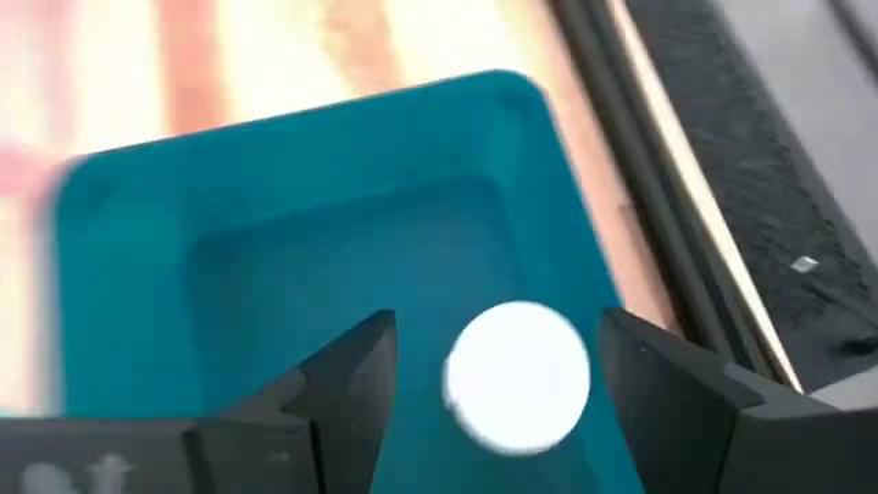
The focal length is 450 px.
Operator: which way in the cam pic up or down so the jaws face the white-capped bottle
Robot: Down
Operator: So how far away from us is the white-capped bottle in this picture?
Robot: 14.1 cm
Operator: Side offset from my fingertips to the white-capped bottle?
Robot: Right: 1.4 cm
